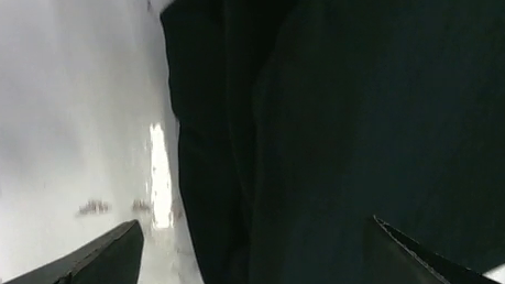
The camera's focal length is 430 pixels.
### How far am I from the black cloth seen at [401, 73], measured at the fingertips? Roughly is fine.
10 cm

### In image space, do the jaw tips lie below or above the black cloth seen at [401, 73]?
below

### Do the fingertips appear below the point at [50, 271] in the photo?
no

